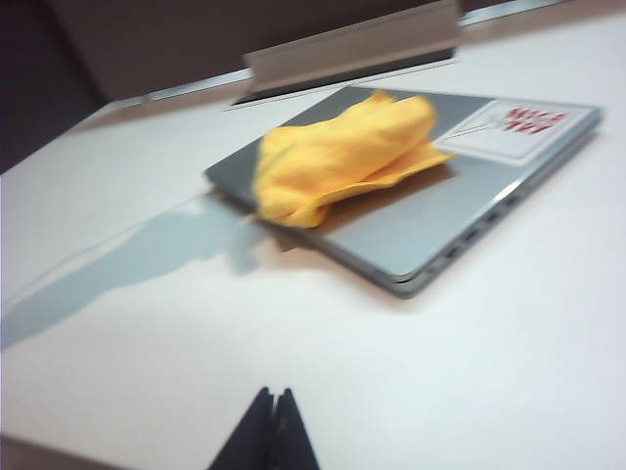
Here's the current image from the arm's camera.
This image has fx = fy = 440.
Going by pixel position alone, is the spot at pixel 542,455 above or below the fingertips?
below
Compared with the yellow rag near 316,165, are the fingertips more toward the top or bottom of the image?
bottom
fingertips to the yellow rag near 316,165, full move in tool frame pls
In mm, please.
right by 2 mm / down by 51 mm / forward by 253 mm
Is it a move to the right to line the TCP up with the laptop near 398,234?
yes
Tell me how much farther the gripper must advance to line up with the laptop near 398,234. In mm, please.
197 mm
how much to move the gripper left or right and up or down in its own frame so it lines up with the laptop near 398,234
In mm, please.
right by 59 mm / down by 77 mm
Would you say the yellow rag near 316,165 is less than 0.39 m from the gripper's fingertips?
yes
